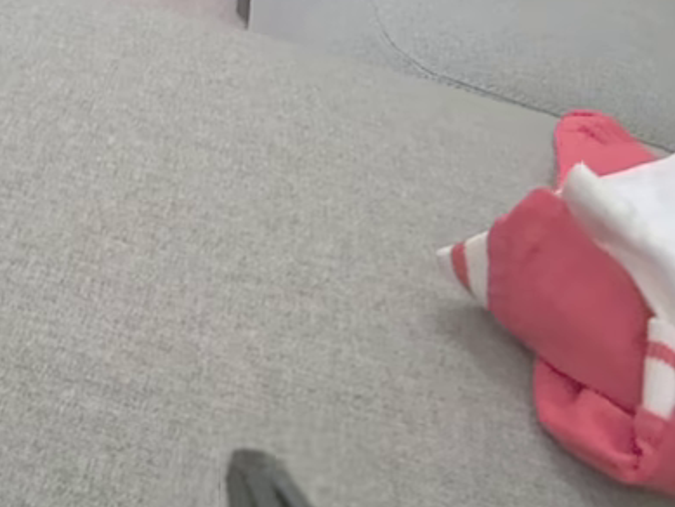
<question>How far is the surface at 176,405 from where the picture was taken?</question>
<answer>17.9 centimetres</answer>
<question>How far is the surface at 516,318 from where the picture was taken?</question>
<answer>23.1 centimetres</answer>
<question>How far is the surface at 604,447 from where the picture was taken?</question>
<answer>20.8 centimetres</answer>
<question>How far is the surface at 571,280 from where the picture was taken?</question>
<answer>22.6 centimetres</answer>
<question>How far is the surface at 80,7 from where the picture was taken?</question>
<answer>37.1 centimetres</answer>
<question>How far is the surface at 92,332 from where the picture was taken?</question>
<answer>18.7 centimetres</answer>
